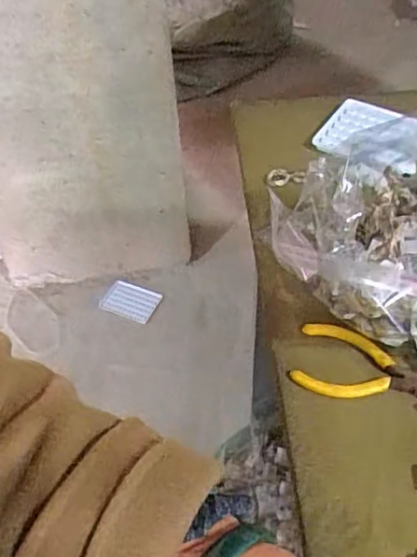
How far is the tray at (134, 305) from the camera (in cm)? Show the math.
Edges: (105, 293), (155, 310)
Physical span ≈ 12.7 cm
Span in the image = √((155 - 105)² + (310 - 293)²) = 53 px
Focal length ≈ 560 px
Depth = focal length · physical span / span in the image = 560 · 12.7 / 53 = 134.2 cm
